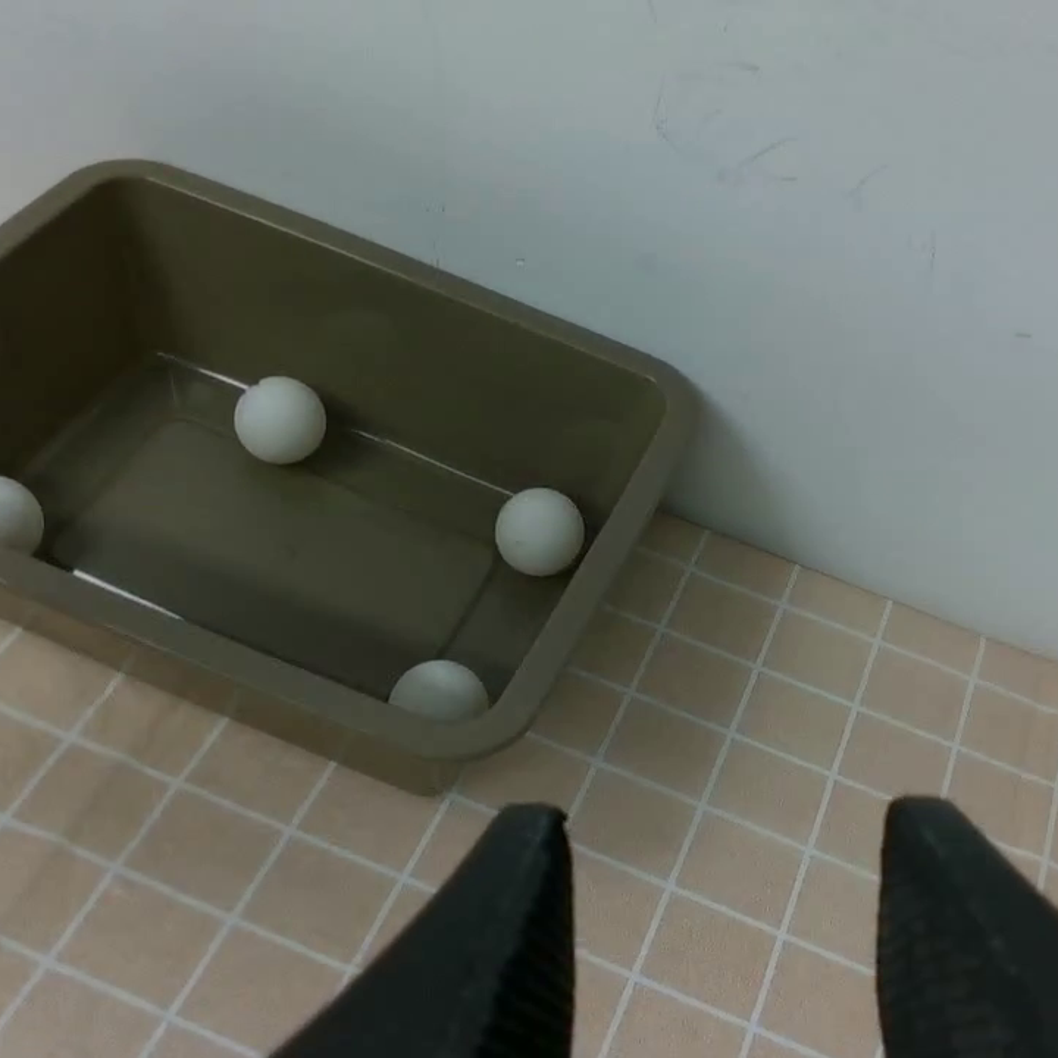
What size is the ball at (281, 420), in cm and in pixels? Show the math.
True span ≈ 4.0 cm
Edges: (234, 420), (325, 420)
Span in the image = 325 - 234 = 91 px
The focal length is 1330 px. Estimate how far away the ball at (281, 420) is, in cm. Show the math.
Distance = focal length · true span / span in the image = 1330 · 4.0 / 91 = 58.5 cm
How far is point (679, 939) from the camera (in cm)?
52.1
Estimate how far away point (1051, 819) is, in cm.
59.3
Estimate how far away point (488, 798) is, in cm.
54.5
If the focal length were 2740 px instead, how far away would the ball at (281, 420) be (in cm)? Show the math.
Distance = focal length · true span / span in the image = 2740 · 4.0 / 91 = 120.4 cm
